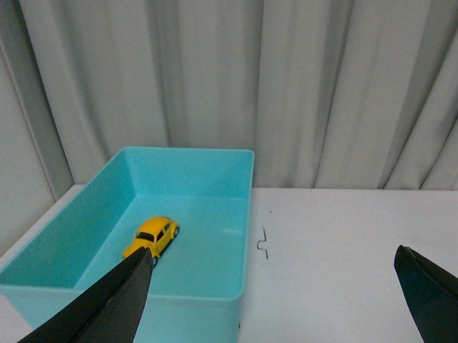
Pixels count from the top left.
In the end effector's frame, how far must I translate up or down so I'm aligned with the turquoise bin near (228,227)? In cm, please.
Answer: 24.4 down
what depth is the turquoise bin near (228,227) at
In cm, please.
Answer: 50.5
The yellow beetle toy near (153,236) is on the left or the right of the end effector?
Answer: left
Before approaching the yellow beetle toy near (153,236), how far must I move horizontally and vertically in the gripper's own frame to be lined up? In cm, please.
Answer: 13.1 to the left; 20.0 down
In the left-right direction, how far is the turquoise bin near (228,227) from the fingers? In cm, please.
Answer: 3.1 to the left
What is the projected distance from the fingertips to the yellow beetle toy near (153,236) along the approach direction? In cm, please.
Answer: 24.8
